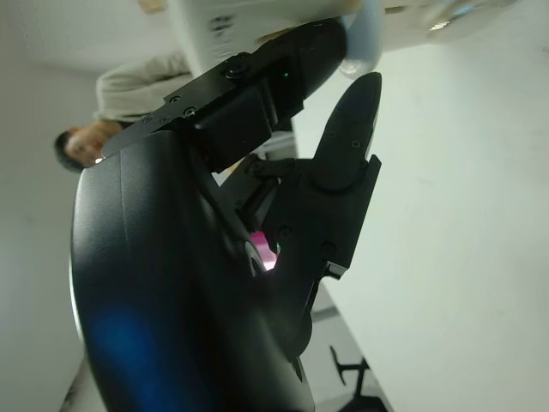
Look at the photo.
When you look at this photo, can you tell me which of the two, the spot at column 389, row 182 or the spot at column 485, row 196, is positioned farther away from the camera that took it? the spot at column 389, row 182
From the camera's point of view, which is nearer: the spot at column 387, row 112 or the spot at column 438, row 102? the spot at column 438, row 102
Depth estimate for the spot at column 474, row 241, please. ~7.0 inches
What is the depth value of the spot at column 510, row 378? ~7.3 inches
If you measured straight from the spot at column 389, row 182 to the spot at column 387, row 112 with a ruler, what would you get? ~2.8 inches
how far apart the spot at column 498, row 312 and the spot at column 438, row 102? ~6.1 inches
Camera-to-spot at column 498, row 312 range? ~7.0 inches
